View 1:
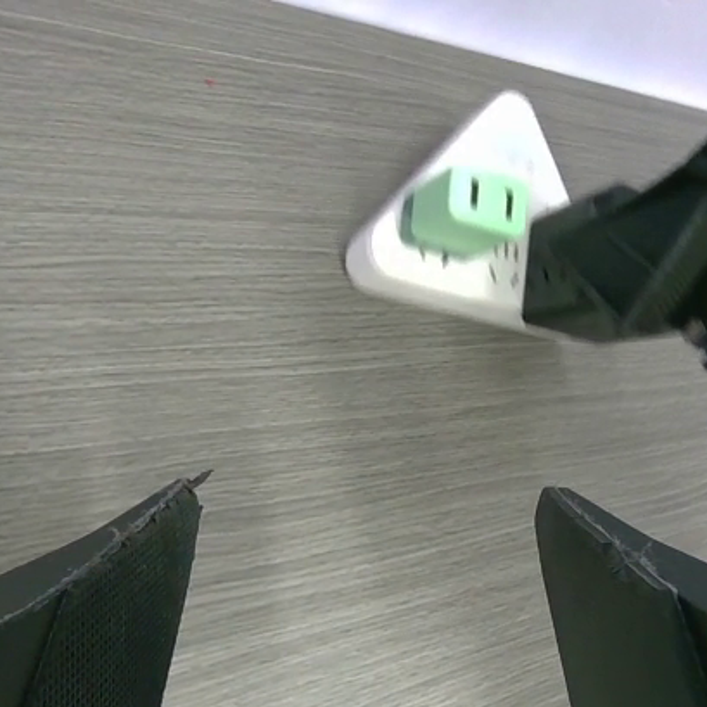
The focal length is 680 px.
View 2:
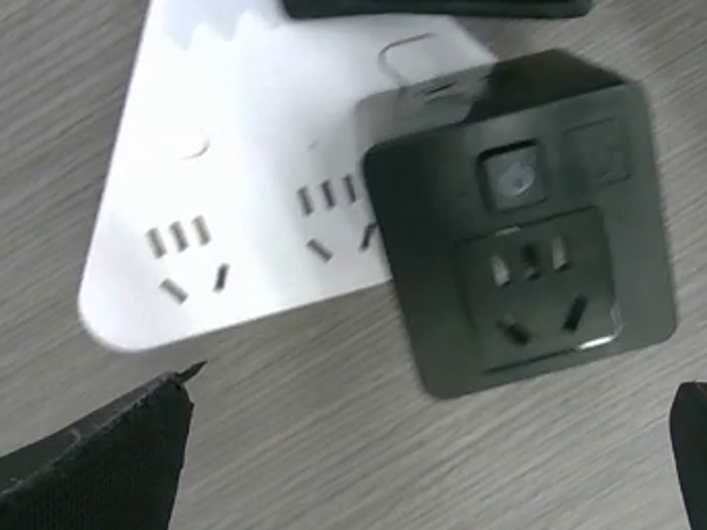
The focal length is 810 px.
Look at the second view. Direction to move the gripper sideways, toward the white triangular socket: left.
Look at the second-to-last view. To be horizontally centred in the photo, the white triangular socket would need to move left.
